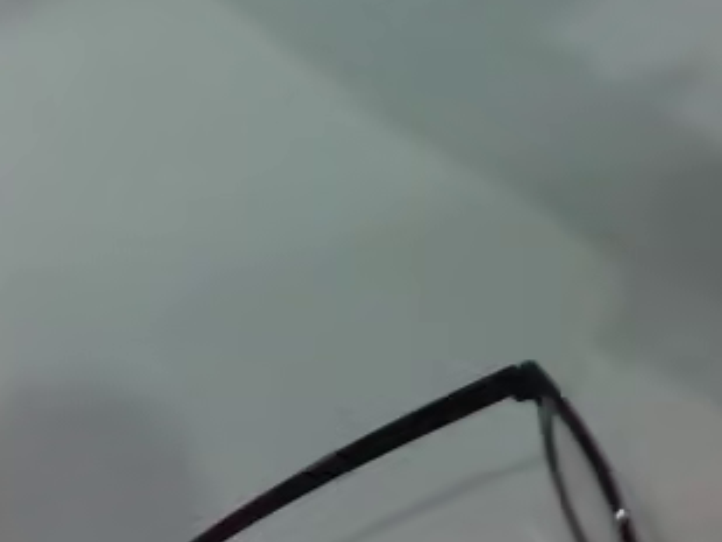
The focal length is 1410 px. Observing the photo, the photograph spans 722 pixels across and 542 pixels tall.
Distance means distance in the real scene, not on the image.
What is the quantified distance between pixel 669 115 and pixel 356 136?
0.098 metres

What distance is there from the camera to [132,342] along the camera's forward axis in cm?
41.3

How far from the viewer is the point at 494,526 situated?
356mm

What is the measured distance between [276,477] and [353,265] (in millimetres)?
73

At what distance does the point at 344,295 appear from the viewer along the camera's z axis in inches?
16.14

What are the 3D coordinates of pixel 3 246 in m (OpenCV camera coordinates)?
(-0.113, -0.008, 0.447)

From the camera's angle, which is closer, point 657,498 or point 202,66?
point 657,498

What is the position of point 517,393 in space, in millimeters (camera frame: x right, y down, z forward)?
(42, 33, 378)

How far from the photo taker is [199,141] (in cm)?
46.4

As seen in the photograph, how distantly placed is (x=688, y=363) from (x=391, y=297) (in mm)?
85

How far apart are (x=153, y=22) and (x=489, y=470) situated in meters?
0.231

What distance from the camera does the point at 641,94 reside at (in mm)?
443

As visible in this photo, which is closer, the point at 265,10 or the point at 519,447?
the point at 519,447

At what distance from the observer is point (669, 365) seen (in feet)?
1.238

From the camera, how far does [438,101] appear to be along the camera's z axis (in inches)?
18.03

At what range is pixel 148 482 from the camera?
0.381m

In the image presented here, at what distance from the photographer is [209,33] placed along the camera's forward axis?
502 millimetres

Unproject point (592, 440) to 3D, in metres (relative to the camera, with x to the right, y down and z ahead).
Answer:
(0.059, 0.043, 0.365)

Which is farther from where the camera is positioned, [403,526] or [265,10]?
[265,10]

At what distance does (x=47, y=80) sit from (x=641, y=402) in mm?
245

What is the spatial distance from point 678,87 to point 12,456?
0.229 m
